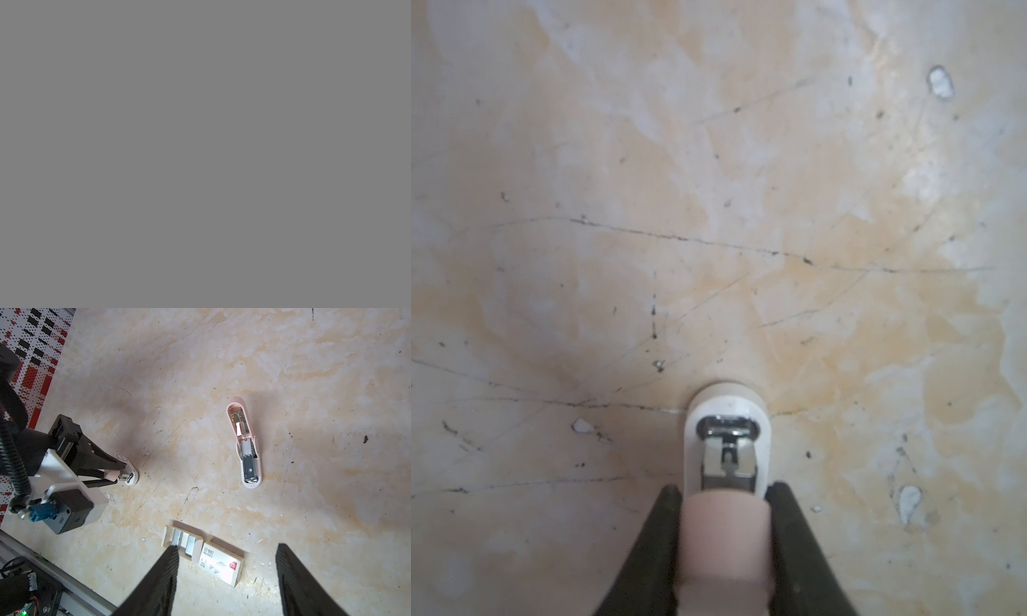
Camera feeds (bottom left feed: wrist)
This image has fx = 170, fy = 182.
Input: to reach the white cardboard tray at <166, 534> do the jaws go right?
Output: nope
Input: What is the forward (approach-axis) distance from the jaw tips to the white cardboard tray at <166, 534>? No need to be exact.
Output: 12 cm
